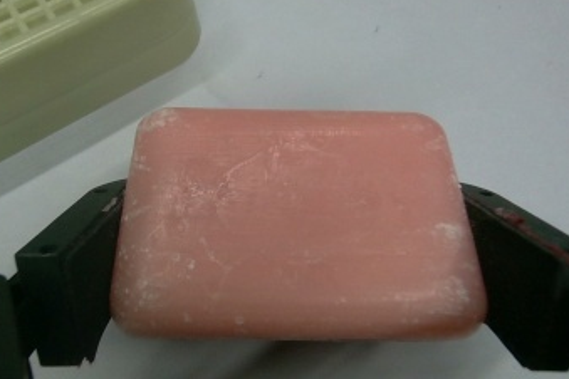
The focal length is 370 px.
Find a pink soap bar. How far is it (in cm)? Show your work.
Location: (296, 238)
Edges: (121, 221), (468, 227)
Span in the image = √((468 − 121)² + (227 − 221)²) = 347 px
Physical span ≈ 7.2 cm
Depth = focal length × physical span / span in the image = 370 × 7.2 / 347 = 7.7 cm
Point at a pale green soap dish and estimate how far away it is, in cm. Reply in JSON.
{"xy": [24, 47], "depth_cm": 9.8}
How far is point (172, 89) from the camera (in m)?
0.131
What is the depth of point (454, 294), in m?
0.068
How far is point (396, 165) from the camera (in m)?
0.079
